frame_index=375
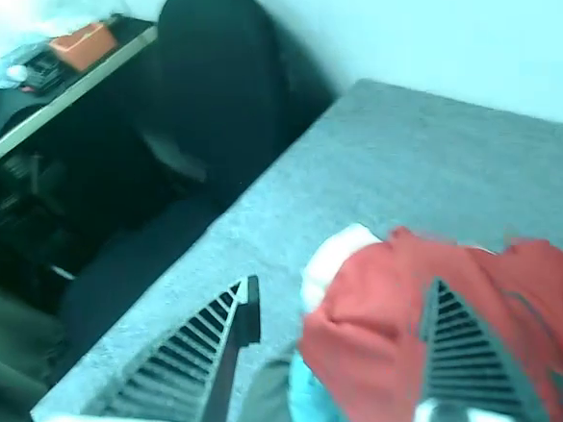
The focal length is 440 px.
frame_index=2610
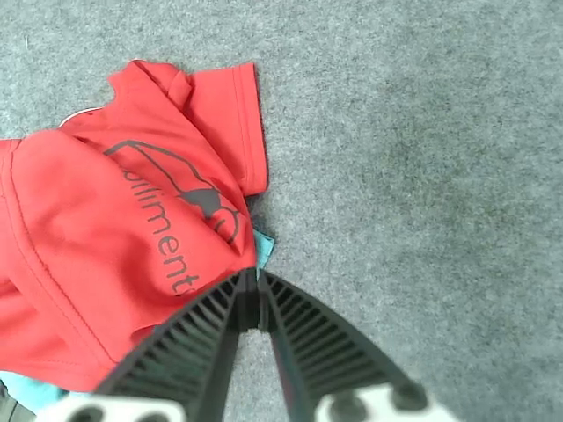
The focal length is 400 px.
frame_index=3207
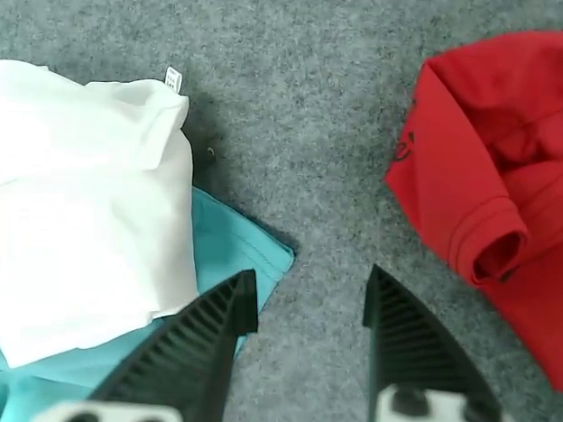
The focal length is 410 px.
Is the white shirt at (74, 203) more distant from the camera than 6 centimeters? Yes
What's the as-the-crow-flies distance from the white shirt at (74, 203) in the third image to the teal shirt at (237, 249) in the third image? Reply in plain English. It's about 8.2 centimeters.
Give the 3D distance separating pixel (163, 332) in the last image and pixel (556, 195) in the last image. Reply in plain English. 18.8 centimeters or so.
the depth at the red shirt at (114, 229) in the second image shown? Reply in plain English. About 21.6 centimeters.
